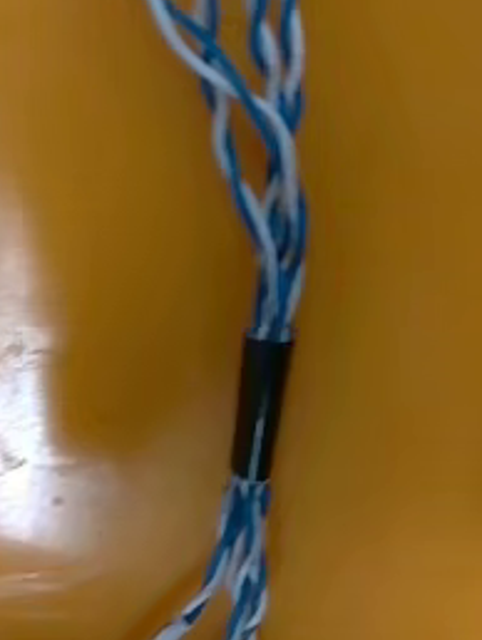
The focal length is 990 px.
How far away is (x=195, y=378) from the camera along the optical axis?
12.3cm

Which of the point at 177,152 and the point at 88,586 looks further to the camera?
the point at 88,586

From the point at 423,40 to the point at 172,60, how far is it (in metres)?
0.027

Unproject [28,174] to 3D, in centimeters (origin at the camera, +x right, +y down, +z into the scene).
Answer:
(-2.5, -1.7, 11.2)

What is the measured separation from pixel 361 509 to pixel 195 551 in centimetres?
2.3

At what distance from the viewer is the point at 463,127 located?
0.351 feet

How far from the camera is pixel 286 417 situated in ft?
0.408

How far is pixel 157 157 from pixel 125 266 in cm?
1.4

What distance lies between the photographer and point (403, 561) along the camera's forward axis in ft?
0.437

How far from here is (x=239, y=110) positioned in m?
0.107

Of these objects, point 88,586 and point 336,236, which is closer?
point 336,236

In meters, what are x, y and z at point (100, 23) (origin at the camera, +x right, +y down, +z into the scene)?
(-0.015, -0.032, 0.104)

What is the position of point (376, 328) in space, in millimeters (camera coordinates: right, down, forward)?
(16, 1, 118)

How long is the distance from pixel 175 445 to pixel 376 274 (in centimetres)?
3.5

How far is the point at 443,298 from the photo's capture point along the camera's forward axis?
0.380 feet

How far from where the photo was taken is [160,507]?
13.2 cm

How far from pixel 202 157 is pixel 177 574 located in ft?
0.195

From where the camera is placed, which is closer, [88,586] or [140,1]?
[140,1]

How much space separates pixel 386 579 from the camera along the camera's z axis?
135mm

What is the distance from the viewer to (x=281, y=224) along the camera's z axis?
0.110 meters
